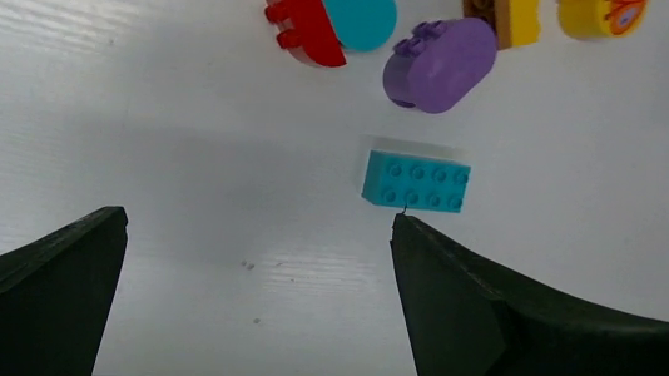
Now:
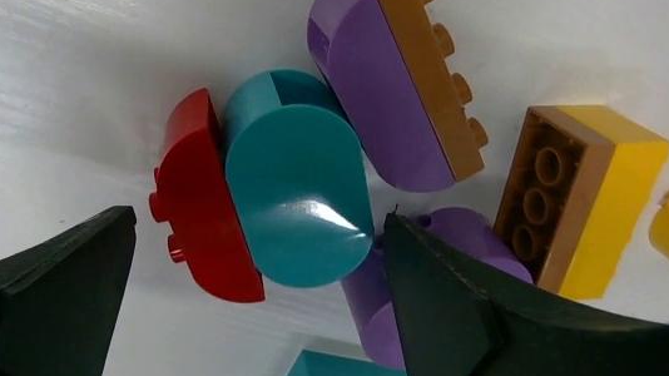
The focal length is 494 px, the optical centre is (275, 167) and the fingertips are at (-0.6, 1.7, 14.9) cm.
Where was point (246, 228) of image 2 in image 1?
[329, 12]
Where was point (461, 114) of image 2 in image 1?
out of view
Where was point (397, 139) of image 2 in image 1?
out of view
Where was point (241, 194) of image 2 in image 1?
out of view
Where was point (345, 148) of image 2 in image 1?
out of view
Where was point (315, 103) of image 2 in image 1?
out of view
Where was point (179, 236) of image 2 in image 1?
[295, 23]
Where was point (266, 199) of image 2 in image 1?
out of view
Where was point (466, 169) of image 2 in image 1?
out of view
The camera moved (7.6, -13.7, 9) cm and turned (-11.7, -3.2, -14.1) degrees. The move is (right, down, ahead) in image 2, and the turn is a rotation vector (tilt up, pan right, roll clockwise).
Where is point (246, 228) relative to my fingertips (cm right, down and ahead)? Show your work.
Match in image 1: (329, 12)
Lens distortion: small
Corrected for the turn = (329, 12) rotated by (11.7, 3.2, 14.1) degrees = (416, -85)
Disparity in y = -85 - 228 = -313 px
Pixels from centre = -85 - 167 = -252 px
Depth = (focal length * move down - pixels from centre * move ahead) / disparity = (494 * (-13.7) - (-252) * 9) / (-313) = (-6767.8 - (-2268)) / (-313) = -4499.8 / (-313) = 14.4 cm
Right of the camera = (x - centre x) * depth / focal length = (246 - 275) * 14.4 / 494 = -0.8 cm
Down from the camera = (y - centre y) * depth / focal length = (228 - 167) * 14.4 / 494 = 1.8 cm
Offset = (right, down, depth) - fingertips = (-0.8, 1.8, 14.4) - (-0.6, 1.7, 14.9) = (-0.2, 0.1, -0.5) cm
Between the fingers? yes
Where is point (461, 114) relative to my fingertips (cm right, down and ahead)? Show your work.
Match in image 1: out of view, so can't triangulate
Depth ~ 13.4 cm
Right of the camera = (x - centre x) * depth / focal length = (461 - 275) * 13.4 / 494 = 5.0 cm
Down from the camera = (y - centre y) * depth / focal length = (114 - 167) * 13.4 / 494 = -1.4 cm
Offset = (right, down, depth) - fingertips = (5.0, -1.4, 13.4) - (-0.6, 1.7, 14.9) = (5.6, -3.1, -1.5) cm
Between the fingers? no
